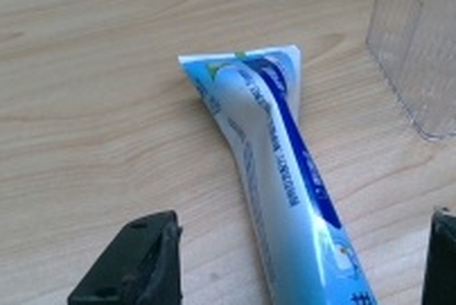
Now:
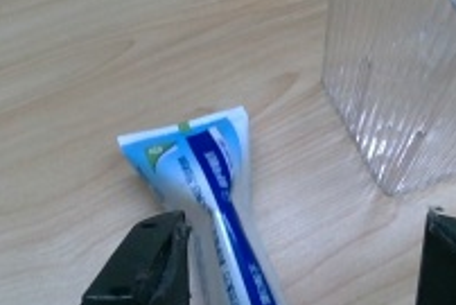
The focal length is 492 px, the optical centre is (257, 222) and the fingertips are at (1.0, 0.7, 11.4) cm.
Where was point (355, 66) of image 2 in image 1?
[399, 30]
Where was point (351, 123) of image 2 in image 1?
[392, 77]
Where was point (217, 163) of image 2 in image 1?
[275, 74]
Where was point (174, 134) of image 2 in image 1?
[231, 59]
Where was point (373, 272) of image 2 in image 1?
[410, 201]
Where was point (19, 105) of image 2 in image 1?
[83, 33]
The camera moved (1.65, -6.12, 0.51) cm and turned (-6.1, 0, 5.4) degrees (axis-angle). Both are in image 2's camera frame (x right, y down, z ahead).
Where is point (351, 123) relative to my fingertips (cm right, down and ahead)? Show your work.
Same point in image 1: (392, 77)
Lens distortion: small
With the camera's turn undone = (392, 77) rotated by (6.1, 0, -5.4) degrees = (380, 5)
Disparity in y = 5 - 123 = -118 px
Pixels from centre = 5 - 222 = -217 px
Depth = (focal length * move down - pixels from centre * move ahead) / disparity = (492 * (-6.12) - (-217) * 0.51) / (-118) = (-3011.04 - (-110.67)) / (-118) = -2900.37 / (-118) = 24.6 cm
Right of the camera = (x - centre x) * depth / focal length = (351 - 257) * 24.6 / 492 = 4.7 cm
Down from the camera = (y - centre y) * depth / focal length = (123 - 222) * 24.6 / 492 = -5.0 cm
Offset = (right, down, depth) - fingertips = (4.7, -5.0, 24.6) - (1.0, 0.7, 11.4) = (3.7, -5.7, 13.2) cm
Is that point where the fingertips would close? no
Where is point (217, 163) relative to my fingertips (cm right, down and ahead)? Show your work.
Same point in image 1: (275, 74)
Lens distortion: small
With the camera's turn undone = (275, 74) rotated by (6.1, 0, -5.4) degrees = (259, 14)
Disparity in y = 14 - 163 = -149 px
Pixels from centre = 14 - 222 = -208 px
Depth = (focal length * move down - pixels from centre * move ahead) / disparity = (492 * (-6.12) - (-208) * 0.51) / (-149) = (-3011.04 - (-106.08)) / (-149) = -2904.96 / (-149) = 19.5 cm
Right of the camera = (x - centre x) * depth / focal length = (217 - 257) * 19.5 / 492 = -1.6 cm
Down from the camera = (y - centre y) * depth / focal length = (163 - 222) * 19.5 / 492 = -2.3 cm
Offset = (right, down, depth) - fingertips = (-1.6, -2.3, 19.5) - (1.0, 0.7, 11.4) = (-2.6, -3.0, 8.1) cm
Is that point where the fingertips would close? no
